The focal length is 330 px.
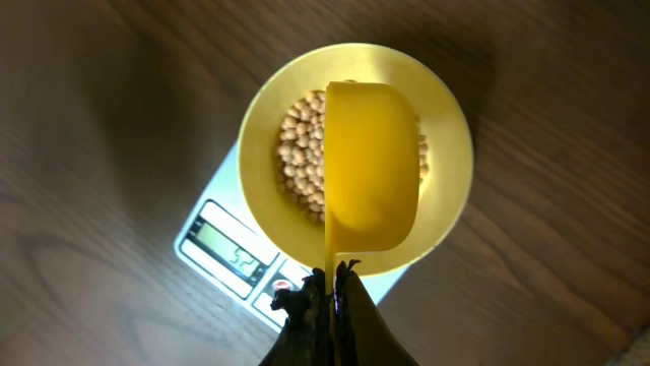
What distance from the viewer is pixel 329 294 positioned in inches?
3.31

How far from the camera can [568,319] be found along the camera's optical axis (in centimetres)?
24.4

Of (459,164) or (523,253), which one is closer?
(459,164)

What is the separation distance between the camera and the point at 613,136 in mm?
224

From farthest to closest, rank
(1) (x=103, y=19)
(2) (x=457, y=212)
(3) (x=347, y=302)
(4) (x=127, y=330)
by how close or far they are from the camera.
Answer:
(4) (x=127, y=330) > (1) (x=103, y=19) > (2) (x=457, y=212) > (3) (x=347, y=302)

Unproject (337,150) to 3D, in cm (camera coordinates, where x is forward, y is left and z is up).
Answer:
(9.9, -0.5, 0.9)

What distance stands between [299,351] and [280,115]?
14.7 cm

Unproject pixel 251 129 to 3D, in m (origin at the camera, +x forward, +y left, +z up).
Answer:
(0.174, 0.037, 0.027)

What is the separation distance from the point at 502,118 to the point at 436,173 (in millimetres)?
85

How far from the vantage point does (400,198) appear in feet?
0.34

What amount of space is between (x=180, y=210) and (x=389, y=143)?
0.22m

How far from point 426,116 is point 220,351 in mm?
255

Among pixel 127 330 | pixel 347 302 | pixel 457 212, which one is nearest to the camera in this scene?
pixel 347 302

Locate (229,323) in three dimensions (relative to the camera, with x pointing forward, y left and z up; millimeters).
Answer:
(279, 79, -121)

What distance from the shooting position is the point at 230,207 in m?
0.24

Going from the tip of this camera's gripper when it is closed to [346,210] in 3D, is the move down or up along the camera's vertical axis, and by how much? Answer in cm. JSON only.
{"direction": "up", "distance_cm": 2.6}

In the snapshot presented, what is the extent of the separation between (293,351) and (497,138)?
0.737 ft

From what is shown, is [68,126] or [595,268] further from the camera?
[68,126]

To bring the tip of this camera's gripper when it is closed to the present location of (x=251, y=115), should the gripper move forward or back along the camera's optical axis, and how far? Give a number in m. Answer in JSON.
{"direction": "forward", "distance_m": 0.075}

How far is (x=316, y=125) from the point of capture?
0.20 m

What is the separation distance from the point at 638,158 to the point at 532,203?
2.89 inches

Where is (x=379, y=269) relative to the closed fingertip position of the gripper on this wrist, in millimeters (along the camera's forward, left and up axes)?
(75, -30, -11)

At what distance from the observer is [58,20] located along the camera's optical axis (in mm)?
261

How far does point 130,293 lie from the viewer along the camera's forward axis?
0.940 ft

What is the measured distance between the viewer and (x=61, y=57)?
26.5cm

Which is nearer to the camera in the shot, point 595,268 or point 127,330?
point 595,268

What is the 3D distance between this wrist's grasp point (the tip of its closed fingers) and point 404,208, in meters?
0.04
